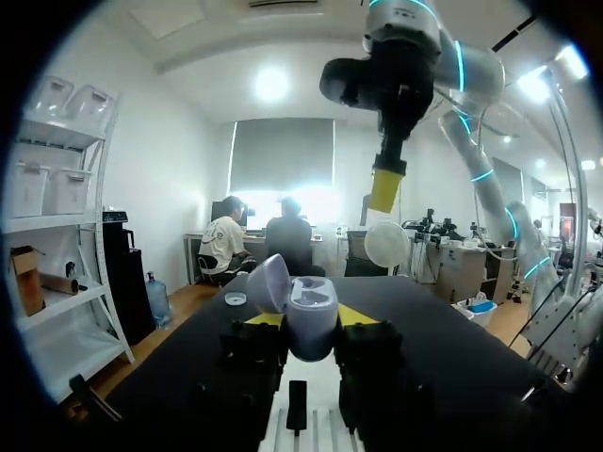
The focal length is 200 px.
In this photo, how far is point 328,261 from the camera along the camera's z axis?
266.3 cm

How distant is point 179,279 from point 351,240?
6.809 ft

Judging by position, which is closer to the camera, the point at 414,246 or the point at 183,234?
the point at 183,234

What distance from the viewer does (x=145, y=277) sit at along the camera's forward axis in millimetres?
1401

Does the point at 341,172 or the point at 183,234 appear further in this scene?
the point at 341,172

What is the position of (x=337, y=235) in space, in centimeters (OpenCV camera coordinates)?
(34.5, 6.9, 250.7)

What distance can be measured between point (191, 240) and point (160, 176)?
92.4cm

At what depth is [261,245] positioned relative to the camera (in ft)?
7.61

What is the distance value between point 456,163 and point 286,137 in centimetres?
293.0

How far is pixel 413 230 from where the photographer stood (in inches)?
92.98

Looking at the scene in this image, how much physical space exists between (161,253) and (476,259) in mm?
3178

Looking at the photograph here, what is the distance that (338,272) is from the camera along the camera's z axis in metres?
2.66

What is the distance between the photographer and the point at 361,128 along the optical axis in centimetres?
272.0

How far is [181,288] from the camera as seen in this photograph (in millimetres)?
2053

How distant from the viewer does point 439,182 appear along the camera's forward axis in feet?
8.89

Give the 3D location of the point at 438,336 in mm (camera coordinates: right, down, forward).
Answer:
(265, 220, 303)

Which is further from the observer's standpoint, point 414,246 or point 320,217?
point 320,217

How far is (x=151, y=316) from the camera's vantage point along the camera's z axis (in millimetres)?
1131

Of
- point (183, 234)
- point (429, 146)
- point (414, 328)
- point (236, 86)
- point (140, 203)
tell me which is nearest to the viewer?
point (414, 328)

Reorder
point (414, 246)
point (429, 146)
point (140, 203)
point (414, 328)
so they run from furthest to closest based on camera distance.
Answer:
point (429, 146), point (414, 246), point (140, 203), point (414, 328)

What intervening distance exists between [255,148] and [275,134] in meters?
0.37

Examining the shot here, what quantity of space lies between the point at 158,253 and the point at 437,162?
13.579ft

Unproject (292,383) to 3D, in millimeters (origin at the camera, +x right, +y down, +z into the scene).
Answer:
(-21, 178, 179)
